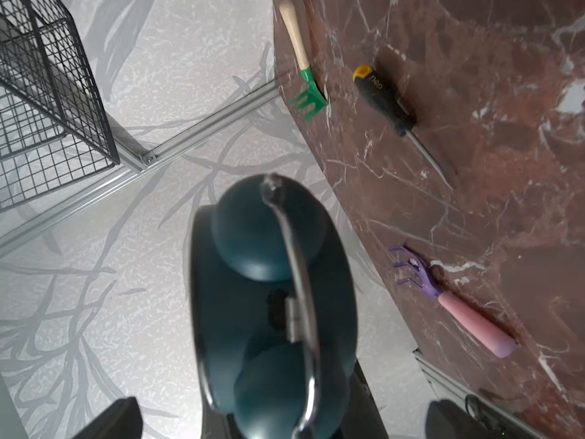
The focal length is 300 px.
Question: What is the depth gap between the gripper fingertips and the screwdriver, along the approach direction only? Reply in plain English.
Answer: Roughly 29.2 centimetres ahead of the tips.

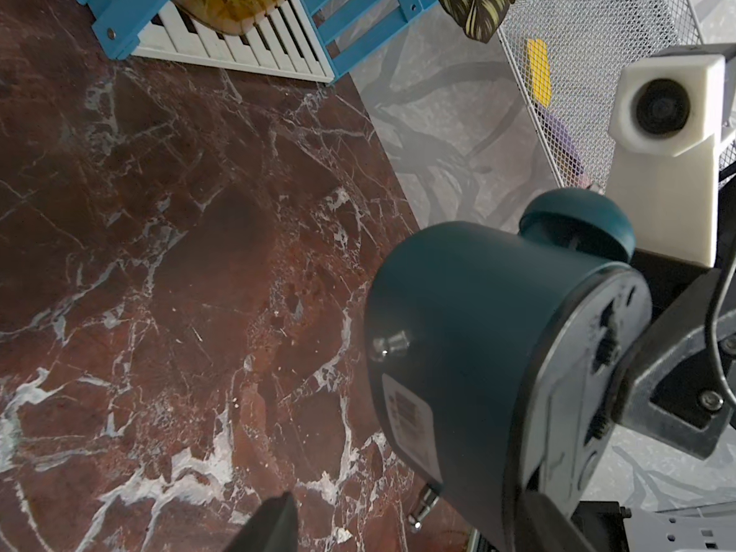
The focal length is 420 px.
Question: What is the depth gap between the gripper fingertips and the white barcode label, along the approach direction only? Reply in plain English.
Answer: Roughly 2.5 centimetres ahead of the tips.

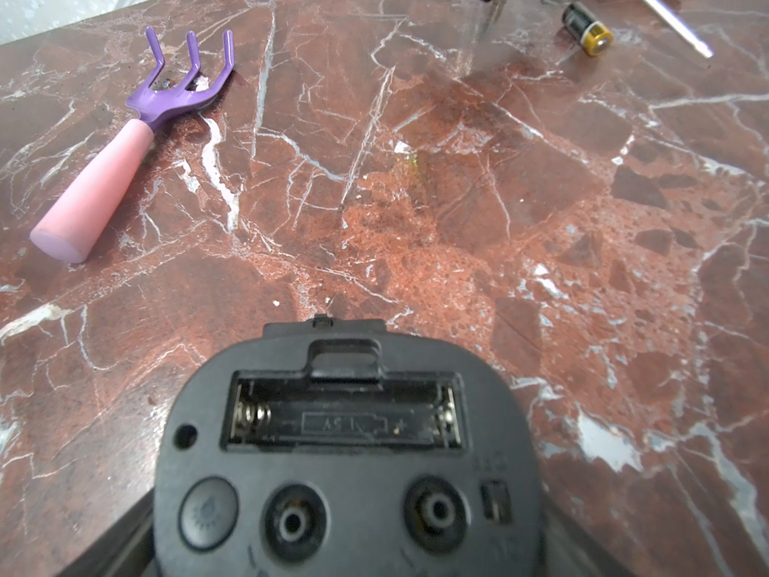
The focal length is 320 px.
Question: What is the depth gap between the gripper fingertips and the pink handle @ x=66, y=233, along the approach direction only? Reply in plain English.
Answer: Roughly 10.4 centimetres ahead of the tips.

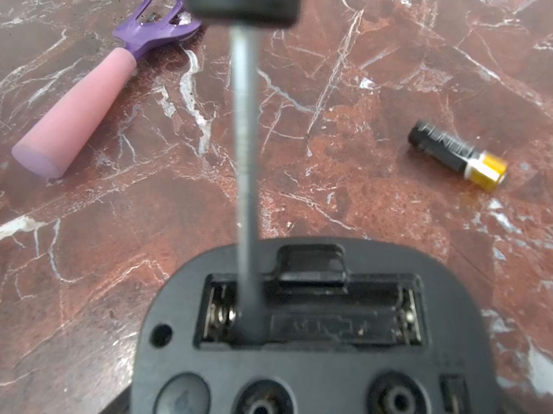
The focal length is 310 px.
Question: What is the depth gap between the gripper fingertips and the battery, along the approach direction only? Reply in plain English.
Answer: Roughly 8.1 centimetres ahead of the tips.

